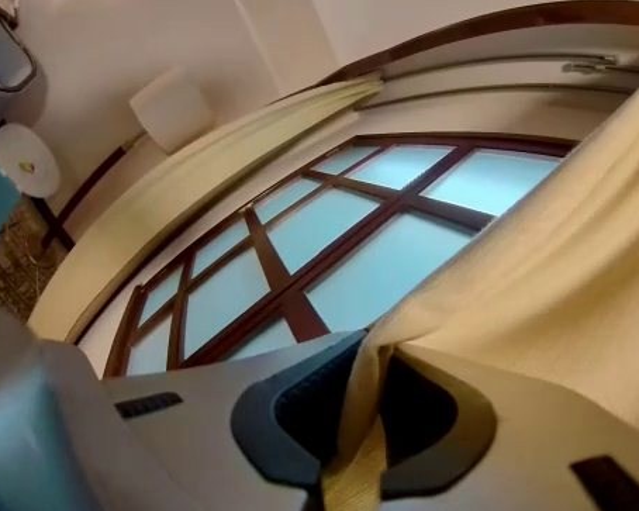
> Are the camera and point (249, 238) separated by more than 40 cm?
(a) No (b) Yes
(b) Yes
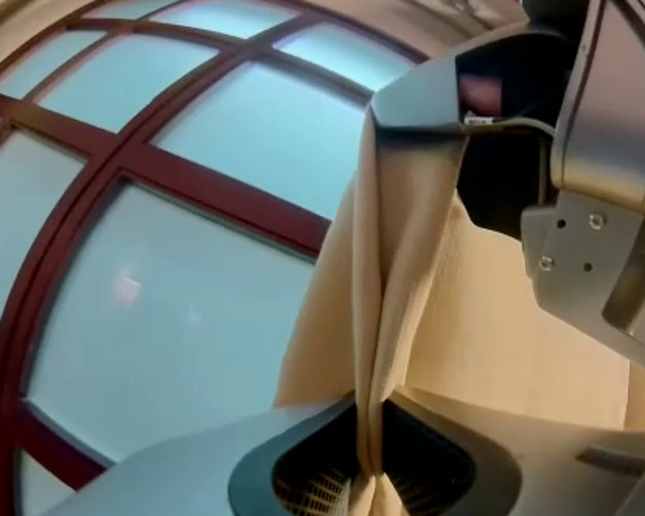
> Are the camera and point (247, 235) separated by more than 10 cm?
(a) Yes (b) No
(a) Yes
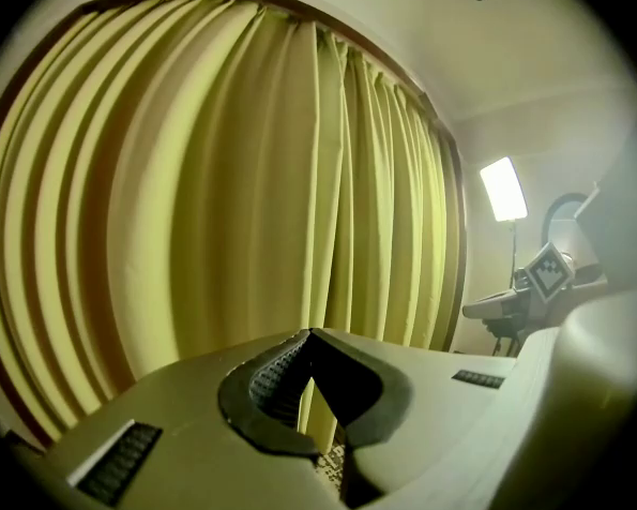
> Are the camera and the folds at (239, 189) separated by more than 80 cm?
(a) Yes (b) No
(b) No
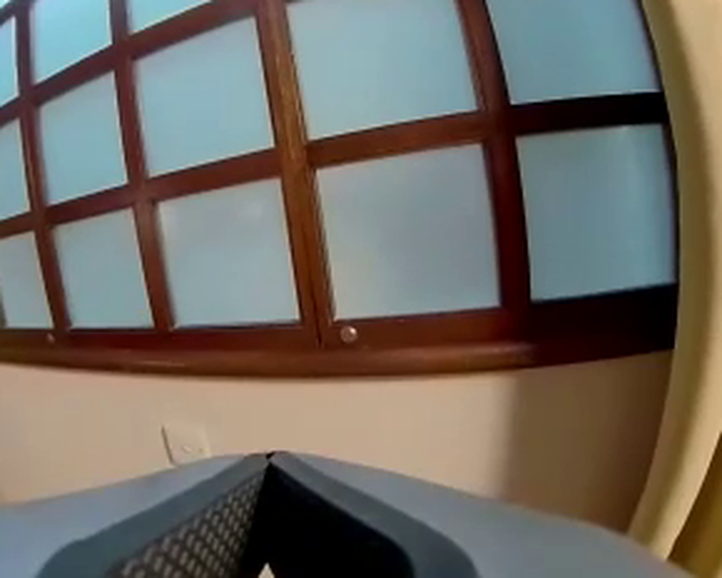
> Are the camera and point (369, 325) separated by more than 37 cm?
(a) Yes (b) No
(a) Yes
